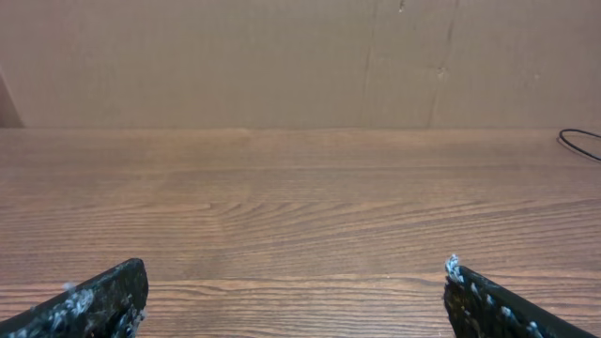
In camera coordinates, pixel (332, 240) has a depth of 13.5 inches.
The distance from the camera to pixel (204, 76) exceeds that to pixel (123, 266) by 19.2 inches.
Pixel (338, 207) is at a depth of 15.6 inches.
